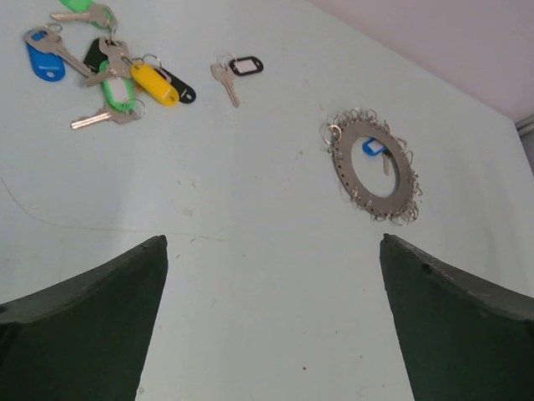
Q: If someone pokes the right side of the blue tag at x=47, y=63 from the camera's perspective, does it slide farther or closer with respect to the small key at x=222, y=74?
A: Farther
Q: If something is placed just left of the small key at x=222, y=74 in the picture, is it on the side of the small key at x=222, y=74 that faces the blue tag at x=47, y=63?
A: Yes
